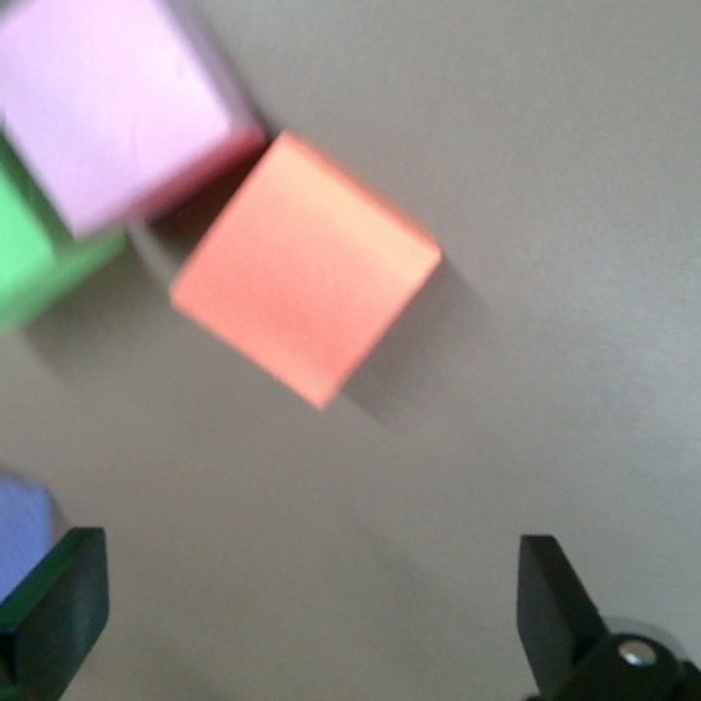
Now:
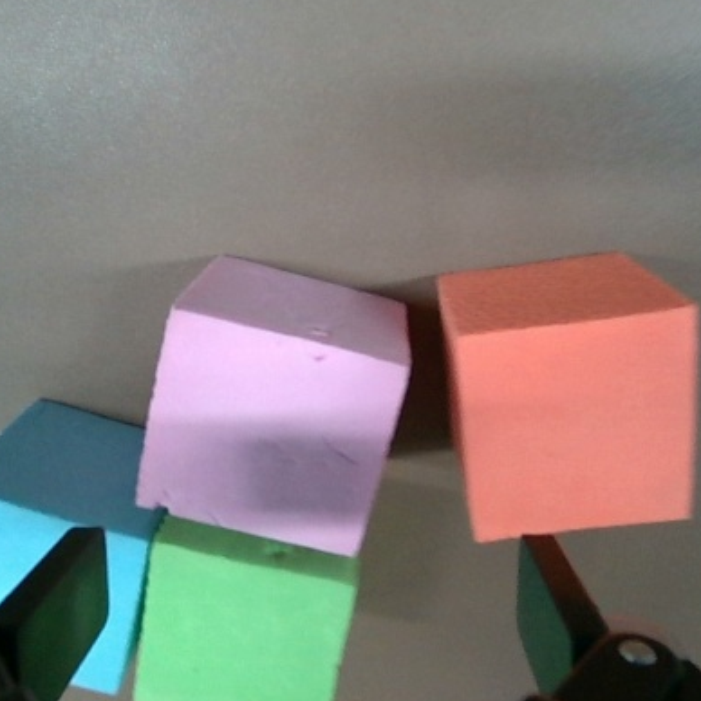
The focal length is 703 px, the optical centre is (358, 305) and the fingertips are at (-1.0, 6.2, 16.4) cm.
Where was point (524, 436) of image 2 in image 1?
[267, 241]
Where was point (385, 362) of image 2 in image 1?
[220, 113]
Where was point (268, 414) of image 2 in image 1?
[111, 77]
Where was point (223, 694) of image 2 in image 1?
out of view
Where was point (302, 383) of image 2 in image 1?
[154, 82]
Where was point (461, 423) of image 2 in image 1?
[234, 202]
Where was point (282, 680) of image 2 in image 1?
out of view
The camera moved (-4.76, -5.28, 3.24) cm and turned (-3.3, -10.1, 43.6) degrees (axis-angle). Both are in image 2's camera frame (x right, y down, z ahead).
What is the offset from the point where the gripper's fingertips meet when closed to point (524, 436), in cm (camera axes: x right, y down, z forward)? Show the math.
Same point in image 1: (267, 241)
Lens distortion: small
Without the rotation = (267, 241) rotated by (3.3, 10.1, -43.6) degrees = (346, 240)
Disparity in y = 240 − 436 = -196 px
Pixels from centre = 240 − 305 = -65 px
Depth = (focal length × move down − pixels from centre × move ahead) ÷ disparity = (703 × (-5.28) − (-65) × 3.24) ÷ (-196) = (-3711.84 − (-210.6)) ÷ (-196) = -3501.24 ÷ (-196) = 17.9 cm
Right of the camera = (x − centre x) × depth ÷ focal length = (524 − 358) × 17.9 ÷ 703 = 4.2 cm
Down from the camera = (y − centre y) × depth ÷ focal length = (436 − 305) × 17.9 ÷ 703 = 3.3 cm
From the fingertips = (right, down, depth) − fingertips = (4.2, 3.3, 17.9) − (-1.0, 6.2, 16.4) = (5.2, -2.9, 1.5) cm
Between the fingers? no
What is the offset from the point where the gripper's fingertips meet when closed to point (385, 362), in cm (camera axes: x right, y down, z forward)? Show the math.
Same point in image 1: (220, 113)
Lens distortion: small
Without the rotation = (220, 113) rotated by (3.3, 10.1, -43.6) degrees = (227, 182)
Disparity in y = 182 − 362 = -180 px
Pixels from centre = 182 − 305 = -123 px
Depth = (focal length × move down − pixels from centre × move ahead) ÷ disparity = (703 × (-5.28) − (-123) × 3.24) ÷ (-180) = (-3711.84 − (-398.52)) ÷ (-180) = -3313.32 ÷ (-180) = 18.4 cm
Right of the camera = (x − centre x) × depth ÷ focal length = (385 − 358) × 18.4 ÷ 703 = 0.7 cm
Down from the camera = (y − centre y) × depth ÷ focal length = (362 − 305) × 18.4 ÷ 703 = 1.5 cm
From the fingertips = (right, down, depth) − fingertips = (0.7, 1.5, 18.4) − (-1.0, 6.2, 16.4) = (1.7, -4.7, 2.0) cm
Between the fingers? no
